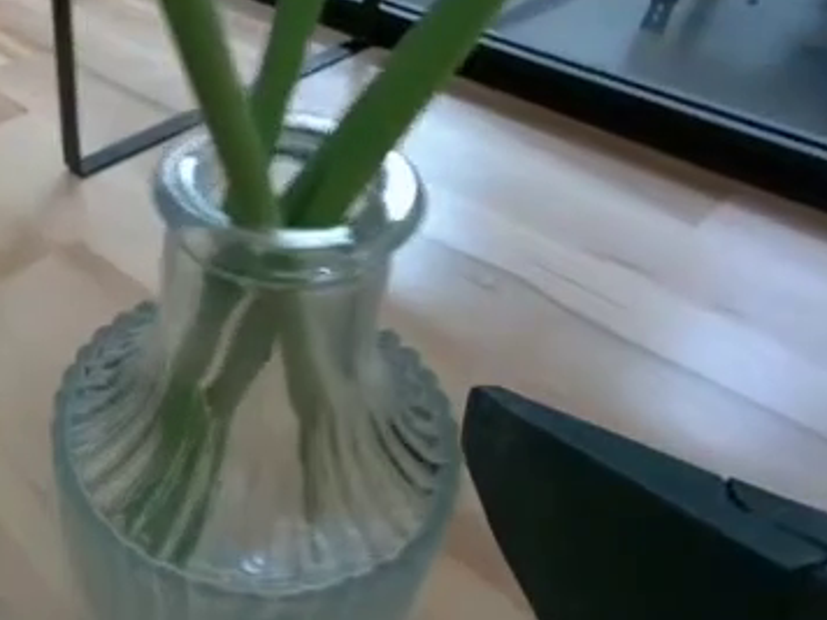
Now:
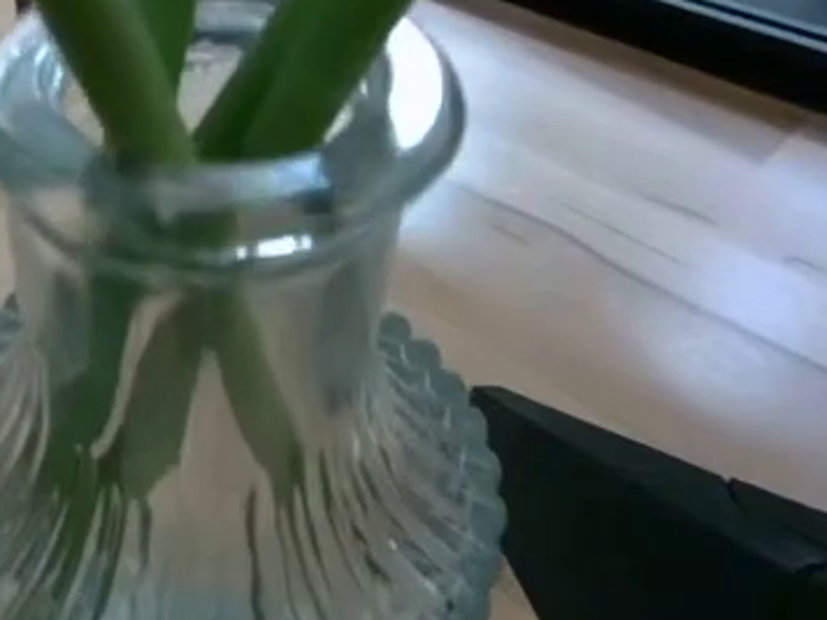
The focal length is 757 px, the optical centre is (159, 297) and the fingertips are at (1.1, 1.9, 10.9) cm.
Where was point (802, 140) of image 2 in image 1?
[731, 207]
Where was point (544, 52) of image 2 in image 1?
[506, 125]
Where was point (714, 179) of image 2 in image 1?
[653, 239]
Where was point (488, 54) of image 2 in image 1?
[458, 127]
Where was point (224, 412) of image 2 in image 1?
[279, 371]
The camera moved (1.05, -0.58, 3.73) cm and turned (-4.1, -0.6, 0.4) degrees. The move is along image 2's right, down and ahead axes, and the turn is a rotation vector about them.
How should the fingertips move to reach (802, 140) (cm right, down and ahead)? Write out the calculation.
Same point in image 1: (731, 207)
Lens distortion: small
Corrected for the turn = (731, 207) rotated by (4.1, 0.6, -0.4) degrees = (749, 146)
Disparity in x = 749 - 802 = -53 px
Pixels from centre = 749 - 159 = 590 px
Depth = (focal length × move right - pixels from centre × move ahead) / disparity = (757 × 1.05 - 590 × 3.73) / (-53) = (794.85 - 2200.7) / (-53) = -1405.85 / (-53) = 26.5 cm
Right of the camera ≈ 22.9 cm
Down from the camera ≈ -5.6 cm
Offset = (right, down, depth) - fingertips = (22.9, -5.6, 26.5) - (1.1, 1.9, 10.9) = (21.8, -7.5, 15.6) cm
Between the fingers? no
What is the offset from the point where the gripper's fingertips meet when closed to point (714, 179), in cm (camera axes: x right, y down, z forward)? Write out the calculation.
Same point in image 1: (653, 239)
Lens distortion: small
Corrected for the turn = (653, 239) rotated by (4.1, 0.6, -0.4) degrees = (668, 180)
Disparity in x = 668 - 714 = -46 px
Pixels from centre = 668 - 159 = 509 px
Depth = (focal length × move right - pixels from centre × move ahead) / disparity = (757 × 1.05 - 509 × 3.73) / (-46) = (794.85 - 1898.57) / (-46) = -1103.72 / (-46) = 24.0 cm
Right of the camera ≈ 17.9 cm
Down from the camera ≈ -3.8 cm
Offset = (right, down, depth) - fingertips = (17.9, -3.8, 24.0) - (1.1, 1.9, 10.9) = (16.8, -5.7, 13.1) cm
Between the fingers? no
